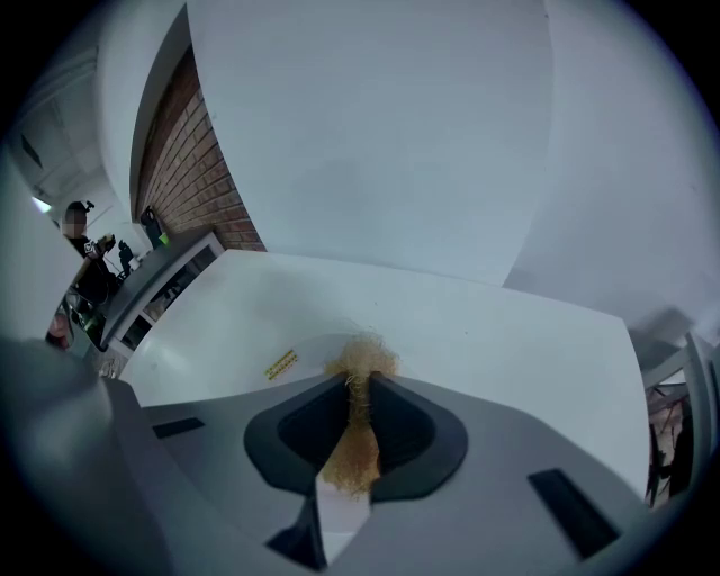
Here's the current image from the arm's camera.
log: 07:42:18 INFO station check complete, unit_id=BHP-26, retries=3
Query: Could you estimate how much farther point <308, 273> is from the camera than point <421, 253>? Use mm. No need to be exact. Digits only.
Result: 52
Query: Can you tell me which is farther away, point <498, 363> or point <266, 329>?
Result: point <266, 329>
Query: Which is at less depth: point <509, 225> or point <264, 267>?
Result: point <509, 225>
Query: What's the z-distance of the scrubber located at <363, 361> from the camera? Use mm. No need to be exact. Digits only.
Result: 108
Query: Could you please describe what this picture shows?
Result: A fisheye view from a gripper shows its dark jaws around a tan, fibrous, brush-like object over a white table, with a small yellow strip on the table, a brick wall section and a person in the background.
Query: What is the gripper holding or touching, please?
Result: A tan, bristly, fibrous object.
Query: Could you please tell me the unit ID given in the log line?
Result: BHP-26
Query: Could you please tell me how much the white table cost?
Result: Sorry, the photo can't show its price.
